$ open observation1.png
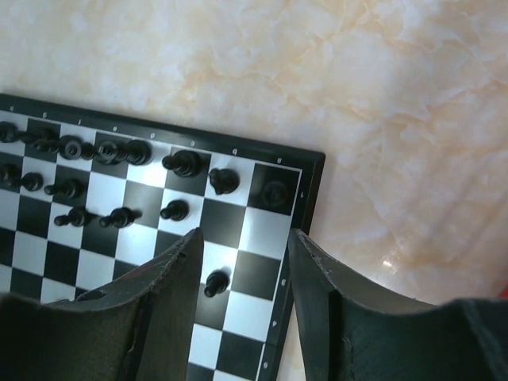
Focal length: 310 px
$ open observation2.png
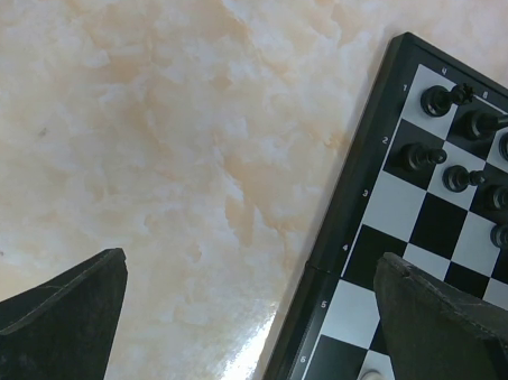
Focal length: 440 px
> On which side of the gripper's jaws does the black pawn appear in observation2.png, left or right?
right
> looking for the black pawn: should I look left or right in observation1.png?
left
